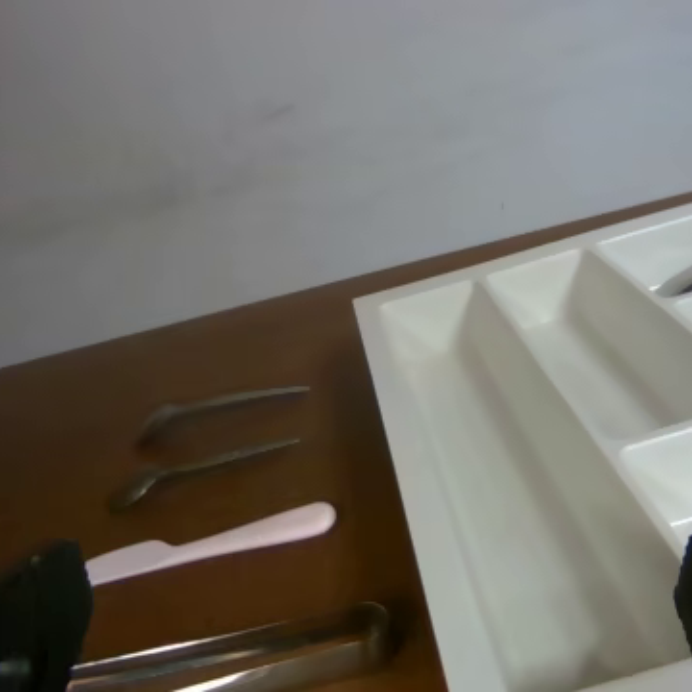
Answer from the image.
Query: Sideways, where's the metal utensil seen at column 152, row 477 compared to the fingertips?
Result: left by 15.5 cm
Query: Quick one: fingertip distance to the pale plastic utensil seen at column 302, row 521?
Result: 26.0 cm
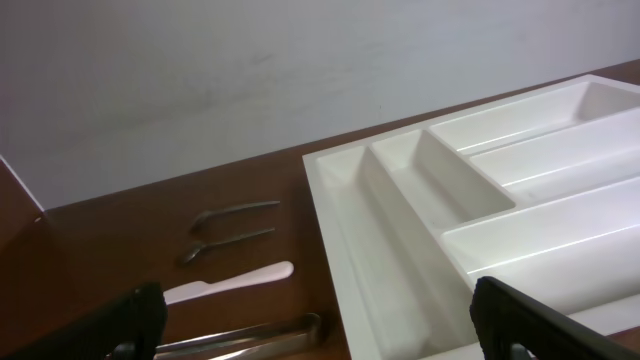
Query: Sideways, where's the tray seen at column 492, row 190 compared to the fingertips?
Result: right by 16.3 cm
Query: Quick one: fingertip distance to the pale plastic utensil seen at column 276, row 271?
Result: 25.9 cm
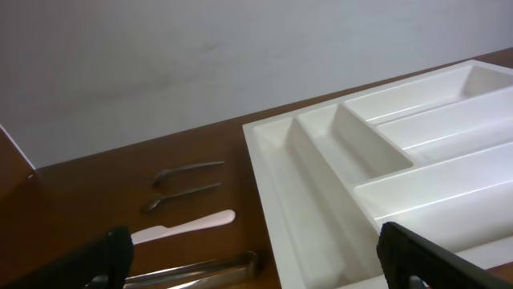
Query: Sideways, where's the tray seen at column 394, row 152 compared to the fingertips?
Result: right by 16.3 cm
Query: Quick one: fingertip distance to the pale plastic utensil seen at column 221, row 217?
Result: 26.0 cm
